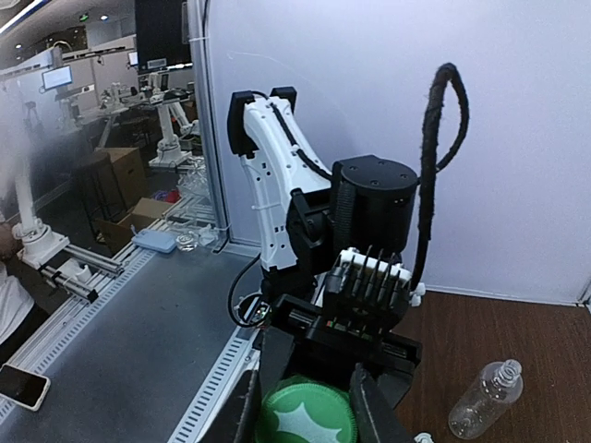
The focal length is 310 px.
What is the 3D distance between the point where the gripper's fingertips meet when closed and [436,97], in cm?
11.8

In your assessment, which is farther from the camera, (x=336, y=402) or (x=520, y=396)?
(x=520, y=396)

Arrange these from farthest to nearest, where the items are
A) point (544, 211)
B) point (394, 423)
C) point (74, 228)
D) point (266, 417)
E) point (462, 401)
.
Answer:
point (74, 228), point (544, 211), point (462, 401), point (266, 417), point (394, 423)

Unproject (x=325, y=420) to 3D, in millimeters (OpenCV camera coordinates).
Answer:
(7, 58, 78)

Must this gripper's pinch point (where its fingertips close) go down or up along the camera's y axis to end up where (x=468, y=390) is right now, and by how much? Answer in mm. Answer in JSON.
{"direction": "down", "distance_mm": 187}

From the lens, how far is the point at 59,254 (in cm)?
76.6

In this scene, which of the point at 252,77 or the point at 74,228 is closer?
the point at 252,77

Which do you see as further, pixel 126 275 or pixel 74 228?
pixel 74 228

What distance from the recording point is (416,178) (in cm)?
21.2

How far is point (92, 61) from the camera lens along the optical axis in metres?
2.742

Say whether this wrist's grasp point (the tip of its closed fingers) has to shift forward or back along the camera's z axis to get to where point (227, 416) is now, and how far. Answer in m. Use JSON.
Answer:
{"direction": "back", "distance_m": 0.026}

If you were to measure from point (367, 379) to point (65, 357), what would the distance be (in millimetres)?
699

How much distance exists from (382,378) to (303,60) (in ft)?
1.815

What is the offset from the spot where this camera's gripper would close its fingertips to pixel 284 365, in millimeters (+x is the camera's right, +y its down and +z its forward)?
(-10, 26, 68)

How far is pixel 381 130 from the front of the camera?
1.872ft

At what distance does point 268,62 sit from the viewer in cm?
56.5

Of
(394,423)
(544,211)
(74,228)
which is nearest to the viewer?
(394,423)

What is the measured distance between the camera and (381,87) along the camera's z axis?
530 millimetres

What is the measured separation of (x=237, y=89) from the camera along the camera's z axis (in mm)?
612

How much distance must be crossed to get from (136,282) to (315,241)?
0.607m

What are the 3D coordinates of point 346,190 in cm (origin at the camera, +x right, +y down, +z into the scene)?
(3.2, -2.0, 21.2)

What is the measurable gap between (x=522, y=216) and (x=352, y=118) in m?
0.423

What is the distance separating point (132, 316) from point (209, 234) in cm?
30.4

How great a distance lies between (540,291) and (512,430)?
0.415 metres

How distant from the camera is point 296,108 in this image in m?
0.598

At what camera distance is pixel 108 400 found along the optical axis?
42.5 centimetres

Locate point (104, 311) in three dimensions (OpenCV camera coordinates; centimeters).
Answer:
(-45.3, 21.4, 61.1)
